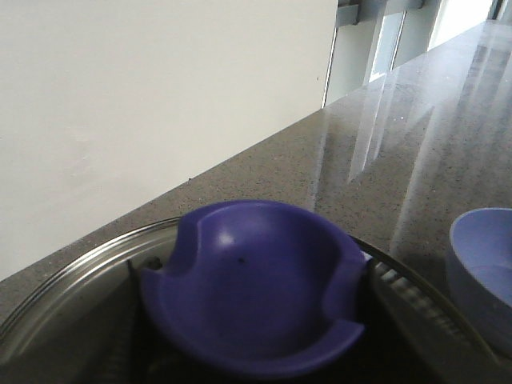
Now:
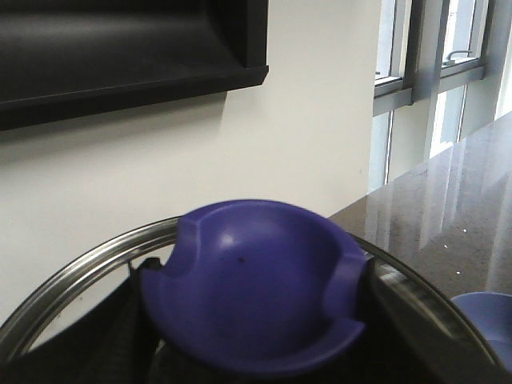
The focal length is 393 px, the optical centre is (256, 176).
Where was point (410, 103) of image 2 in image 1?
[355, 22]
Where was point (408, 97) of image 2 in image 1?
[353, 14]
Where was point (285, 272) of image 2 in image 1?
moved
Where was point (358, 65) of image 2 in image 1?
out of view
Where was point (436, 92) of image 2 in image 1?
[382, 13]
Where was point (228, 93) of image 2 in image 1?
out of view
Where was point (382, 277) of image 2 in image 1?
on the gripper
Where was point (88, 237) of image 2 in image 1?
out of view
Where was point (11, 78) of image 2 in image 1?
out of view
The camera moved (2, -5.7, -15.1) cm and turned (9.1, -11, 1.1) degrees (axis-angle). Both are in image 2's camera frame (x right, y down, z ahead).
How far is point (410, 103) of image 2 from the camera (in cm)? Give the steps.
Match in image 1: (355, 22)
Lens distortion: small
Without the rotation = (355, 22) rotated by (-9.1, 11, -1.1) degrees = (431, 80)
Shift in y = 80 - 103 = -23 px
Pixels from centre = 80 - 176 = -96 px
Depth = (focal length * move down - pixels from centre * move ahead) / shift = (393 * (-5.7) - (-96) * (-15.1)) / (-23) = (-2240.1 - 1449.6) / (-23) = -3689.7 / (-23) = 160.4 cm
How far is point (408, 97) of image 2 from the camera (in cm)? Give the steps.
Match in image 1: (353, 14)
Lens distortion: small
Without the rotation = (353, 14) rotated by (-9.1, 11, -1.1) degrees = (428, 73)
Shift in y = 73 - 97 = -24 px
Pixels from centre = 73 - 176 = -103 px
Depth = (focal length * move down - pixels from centre * move ahead) / shift = (393 * (-5.7) - (-103) * (-15.1)) / (-24) = (-2240.1 - 1555.3) / (-24) = -3795.4 / (-24) = 158.1 cm
